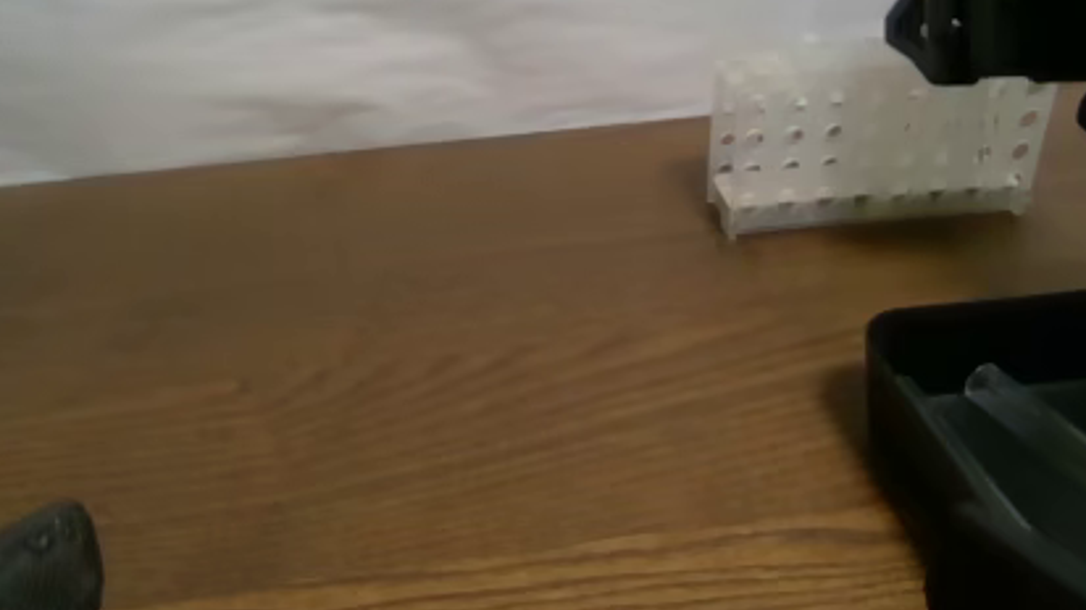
How wide is the white rack located at (850, 145) where the fingers would close on it, in cm? Reply in plain English.
About 9.8 cm, judging by the image.

From the image, estimate how long the white rack located at (850, 145) really is. [cm] Reply in plain English.
around 18.1 cm

